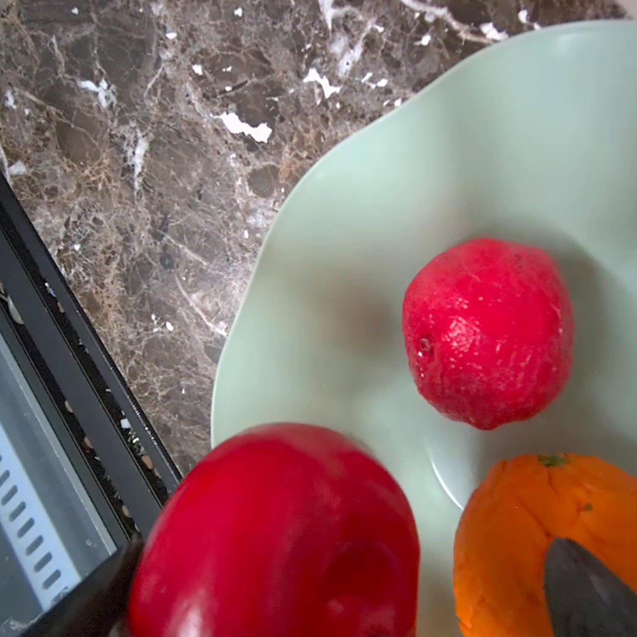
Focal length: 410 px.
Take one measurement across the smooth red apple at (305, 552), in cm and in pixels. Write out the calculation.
True size ~ 5.2 cm
Edges: (143, 552), (420, 552)
Size in the image = 420 - 143 = 277 px
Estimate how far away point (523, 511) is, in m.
0.11
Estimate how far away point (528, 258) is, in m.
0.13
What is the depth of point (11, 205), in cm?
25.7
